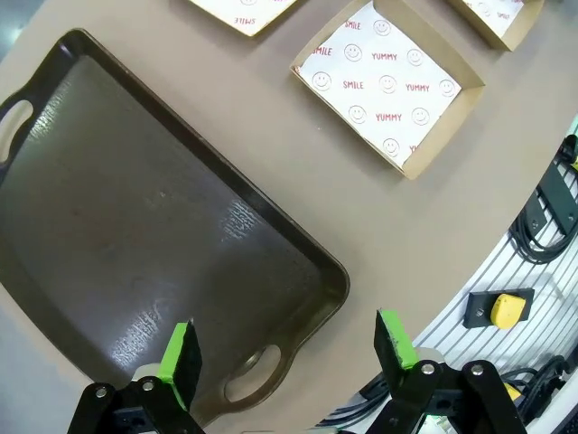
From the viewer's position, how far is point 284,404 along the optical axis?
0.325 m

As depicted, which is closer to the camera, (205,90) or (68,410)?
(205,90)

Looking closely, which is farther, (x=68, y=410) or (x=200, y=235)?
(x=68, y=410)

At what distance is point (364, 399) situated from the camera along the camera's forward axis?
1.438ft

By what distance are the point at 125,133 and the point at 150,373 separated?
25.3 centimetres

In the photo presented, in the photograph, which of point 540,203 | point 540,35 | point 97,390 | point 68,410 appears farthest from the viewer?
point 540,203

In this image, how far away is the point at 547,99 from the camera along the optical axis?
28.9cm

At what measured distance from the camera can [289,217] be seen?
0.270 m

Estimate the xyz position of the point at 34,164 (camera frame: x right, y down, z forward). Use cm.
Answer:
(-27.8, -6.3, 27.9)

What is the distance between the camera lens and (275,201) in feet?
0.967

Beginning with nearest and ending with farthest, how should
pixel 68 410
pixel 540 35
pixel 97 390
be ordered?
1. pixel 97 390
2. pixel 540 35
3. pixel 68 410

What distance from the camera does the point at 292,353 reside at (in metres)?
0.286

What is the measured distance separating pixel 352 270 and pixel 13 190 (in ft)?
1.280

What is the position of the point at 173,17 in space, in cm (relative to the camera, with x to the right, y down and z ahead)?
(-11.4, -20.2, 26.8)

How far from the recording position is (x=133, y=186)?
0.937 feet

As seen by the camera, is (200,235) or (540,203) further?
(540,203)

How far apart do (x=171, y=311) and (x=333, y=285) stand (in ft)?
0.528

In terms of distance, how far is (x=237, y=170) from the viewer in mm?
264

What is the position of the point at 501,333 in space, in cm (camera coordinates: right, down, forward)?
(39.1, 20.5, 48.4)

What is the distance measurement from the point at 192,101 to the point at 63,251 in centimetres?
20.9

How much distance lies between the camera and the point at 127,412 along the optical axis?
7.9cm

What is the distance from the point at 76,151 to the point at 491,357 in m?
0.707

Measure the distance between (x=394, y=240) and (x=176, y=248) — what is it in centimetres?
20.7
